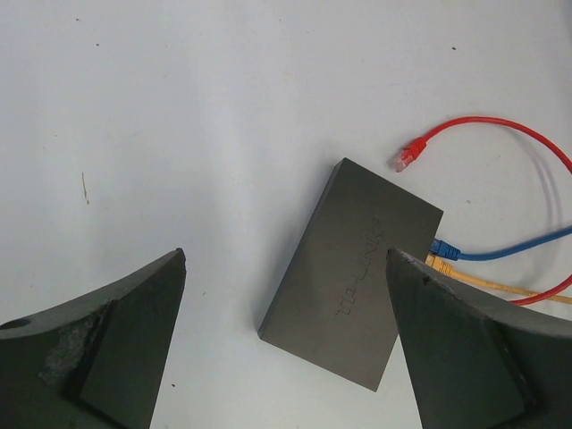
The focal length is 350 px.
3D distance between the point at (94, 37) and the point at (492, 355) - 0.343 m
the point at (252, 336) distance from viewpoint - 0.274 m
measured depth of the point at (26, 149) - 0.262 m
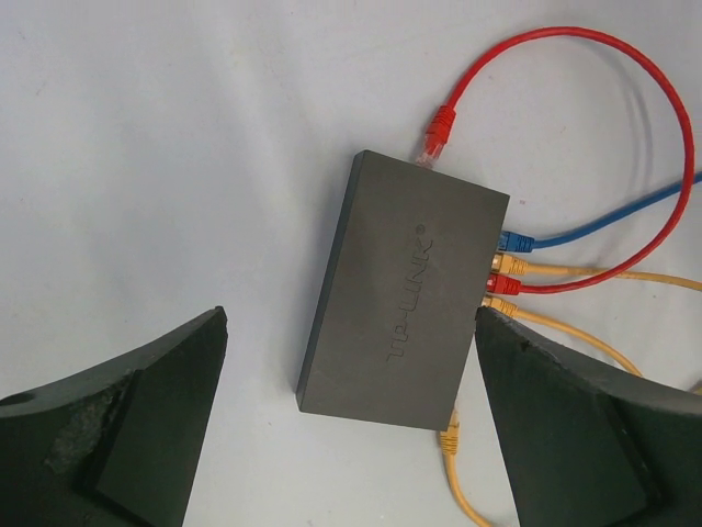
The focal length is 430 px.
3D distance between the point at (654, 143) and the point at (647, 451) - 0.334 m
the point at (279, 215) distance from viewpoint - 0.256 m
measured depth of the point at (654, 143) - 0.317 m
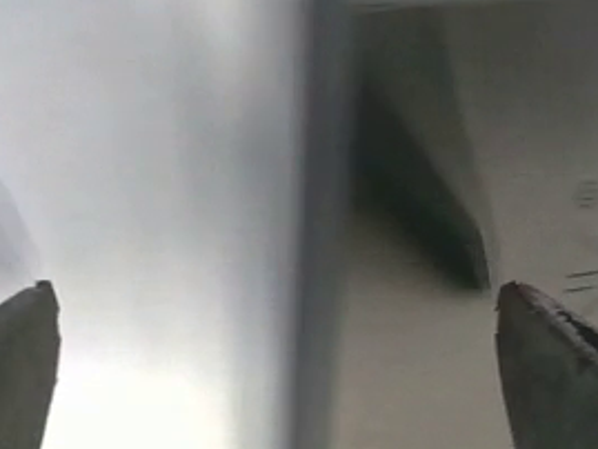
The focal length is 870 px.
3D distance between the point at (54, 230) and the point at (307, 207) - 0.045 m
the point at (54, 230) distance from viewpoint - 0.152 m
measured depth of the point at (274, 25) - 0.146 m
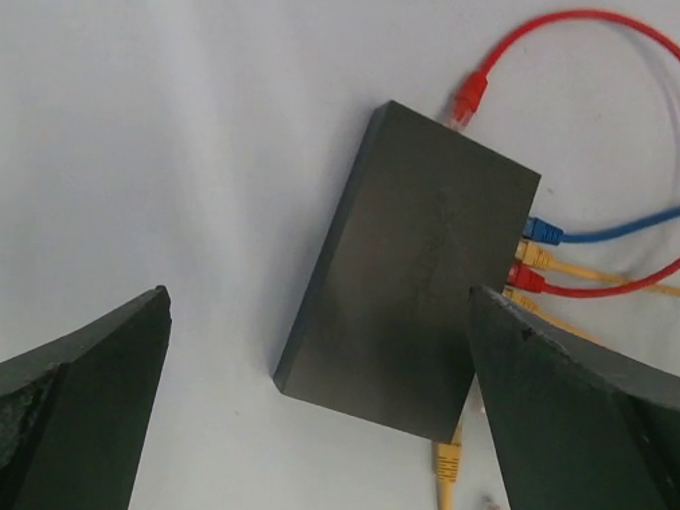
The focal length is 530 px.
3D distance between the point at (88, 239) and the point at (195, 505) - 0.145 m
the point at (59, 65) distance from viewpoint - 0.239 m
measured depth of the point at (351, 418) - 0.293 m
